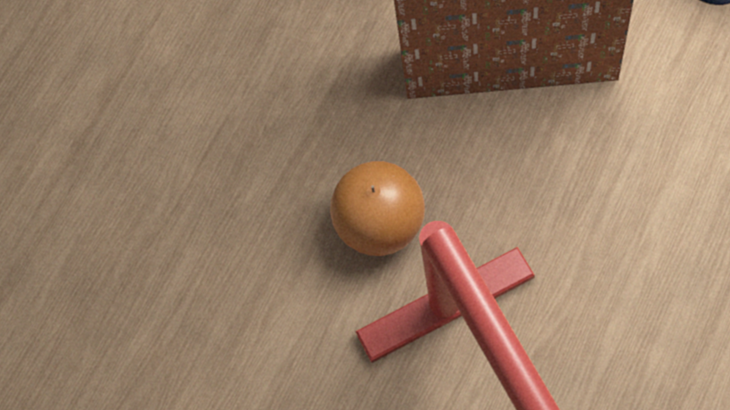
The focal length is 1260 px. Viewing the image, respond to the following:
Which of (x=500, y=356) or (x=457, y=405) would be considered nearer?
(x=500, y=356)

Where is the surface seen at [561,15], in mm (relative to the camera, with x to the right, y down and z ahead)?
(164, -158, 1056)

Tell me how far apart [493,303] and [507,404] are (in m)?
0.179

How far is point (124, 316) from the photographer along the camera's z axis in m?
1.125

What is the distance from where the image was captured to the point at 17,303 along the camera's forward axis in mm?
1140

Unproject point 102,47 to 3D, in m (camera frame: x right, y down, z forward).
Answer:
(-0.257, -0.154, 1.235)

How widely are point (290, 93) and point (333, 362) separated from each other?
0.267 meters

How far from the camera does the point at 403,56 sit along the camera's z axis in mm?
1107

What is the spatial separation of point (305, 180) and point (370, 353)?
0.180 metres

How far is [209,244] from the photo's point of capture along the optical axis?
114.4 cm

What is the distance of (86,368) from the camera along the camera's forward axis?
1.110 metres

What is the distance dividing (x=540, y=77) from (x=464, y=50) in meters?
0.093

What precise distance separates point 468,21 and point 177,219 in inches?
12.69

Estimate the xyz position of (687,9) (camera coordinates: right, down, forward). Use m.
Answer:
(0.303, -0.184, 1.190)

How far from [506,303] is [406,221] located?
116 mm

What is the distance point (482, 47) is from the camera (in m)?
1.099

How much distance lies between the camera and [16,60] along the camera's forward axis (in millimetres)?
1239

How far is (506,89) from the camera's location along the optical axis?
1173mm

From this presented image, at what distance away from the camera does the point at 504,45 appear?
109.7cm
